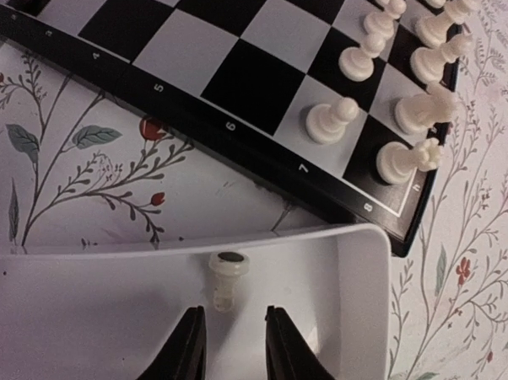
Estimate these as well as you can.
Aiming the tool tip at the white compartmented rectangular plastic tray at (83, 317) without moving forward requires 6.6 centimetres left and 1.3 centimetres down.
The arm's lateral step to align the jaws with the white pawn at (326, 120) is 3.3 centimetres right.
The up/down offset of the board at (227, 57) from the tool axis, in the end effector's frame, is 8.2 centimetres up.
